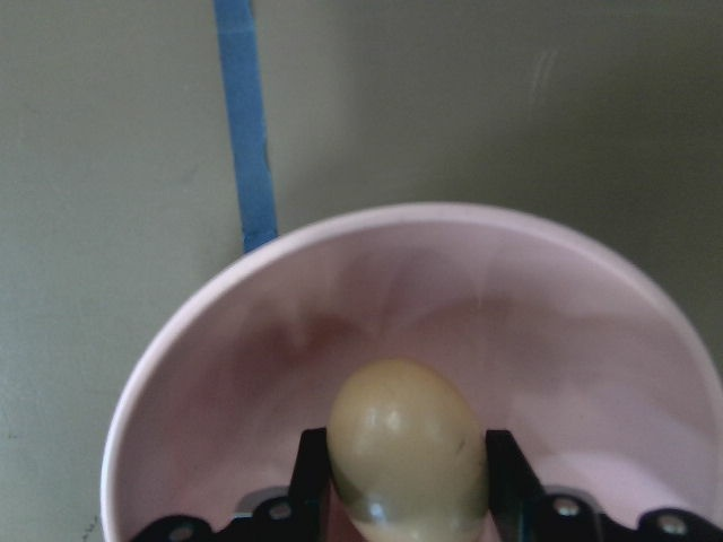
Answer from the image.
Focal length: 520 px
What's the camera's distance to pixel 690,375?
Maybe 10.8 cm.
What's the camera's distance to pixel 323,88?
Maybe 14.2 cm.
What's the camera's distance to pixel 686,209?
Maybe 15.4 cm.
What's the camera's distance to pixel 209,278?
Maybe 15.3 cm.
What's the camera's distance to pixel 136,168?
Maybe 14.4 cm.
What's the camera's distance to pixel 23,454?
Maybe 16.4 cm.
